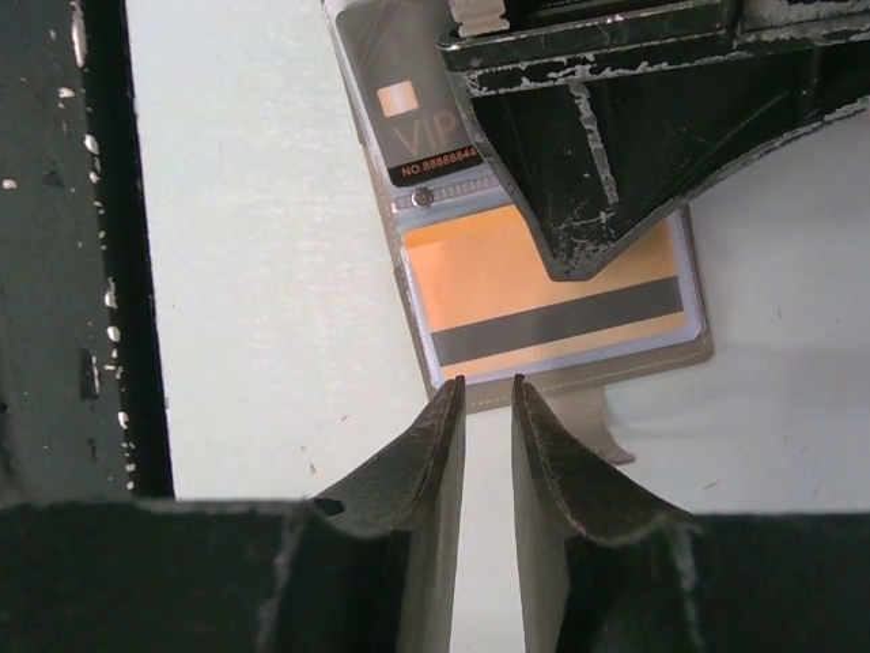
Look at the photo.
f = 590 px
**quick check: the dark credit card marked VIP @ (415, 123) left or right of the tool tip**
left

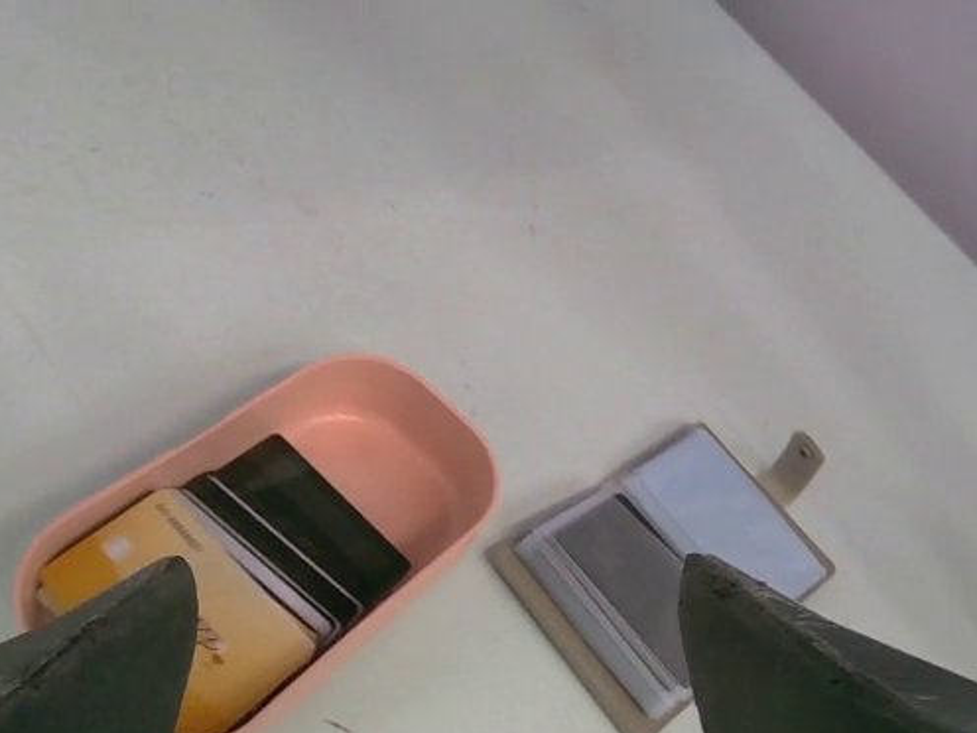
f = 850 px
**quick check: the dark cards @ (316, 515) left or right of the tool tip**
left

